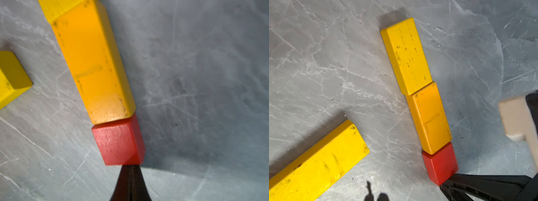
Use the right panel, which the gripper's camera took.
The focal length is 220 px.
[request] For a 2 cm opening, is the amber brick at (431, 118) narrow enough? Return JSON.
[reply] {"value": false}
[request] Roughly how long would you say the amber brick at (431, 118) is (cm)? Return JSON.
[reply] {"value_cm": 6.1}
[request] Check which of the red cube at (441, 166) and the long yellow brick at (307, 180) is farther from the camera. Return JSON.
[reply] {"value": "red cube"}
